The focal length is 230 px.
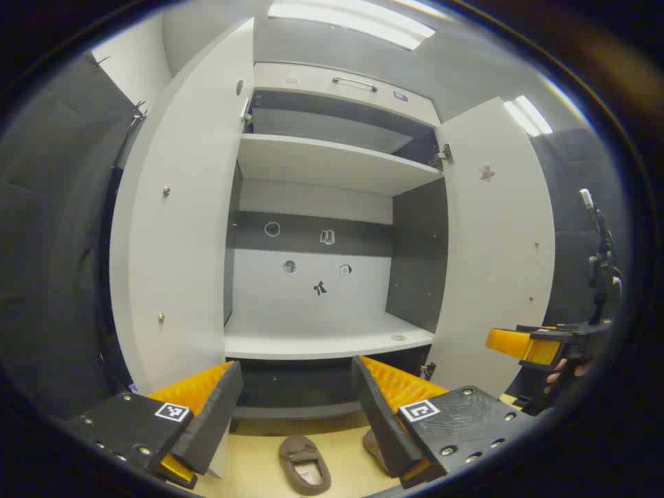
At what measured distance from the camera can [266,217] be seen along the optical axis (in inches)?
24.19

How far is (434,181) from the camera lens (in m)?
0.574

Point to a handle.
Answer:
(353, 83)

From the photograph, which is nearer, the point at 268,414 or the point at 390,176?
the point at 268,414

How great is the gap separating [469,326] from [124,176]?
619 mm

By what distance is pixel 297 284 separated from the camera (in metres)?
0.627

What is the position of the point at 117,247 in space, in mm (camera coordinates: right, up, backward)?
(-120, 2, -81)

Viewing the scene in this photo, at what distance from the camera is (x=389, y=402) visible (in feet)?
0.300

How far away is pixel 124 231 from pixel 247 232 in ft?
1.744

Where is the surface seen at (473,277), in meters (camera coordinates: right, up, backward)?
(0.337, -0.072, -0.438)

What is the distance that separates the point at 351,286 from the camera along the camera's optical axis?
671 millimetres

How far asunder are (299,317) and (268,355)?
0.782ft

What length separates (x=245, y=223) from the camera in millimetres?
598

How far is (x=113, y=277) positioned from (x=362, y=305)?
2.187ft

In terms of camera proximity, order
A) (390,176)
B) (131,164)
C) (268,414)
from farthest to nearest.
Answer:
1. (390,176)
2. (268,414)
3. (131,164)

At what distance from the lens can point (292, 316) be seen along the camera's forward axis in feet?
2.024

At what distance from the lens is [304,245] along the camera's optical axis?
63.9cm

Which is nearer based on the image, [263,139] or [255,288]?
[263,139]

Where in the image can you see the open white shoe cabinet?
(326, 335)
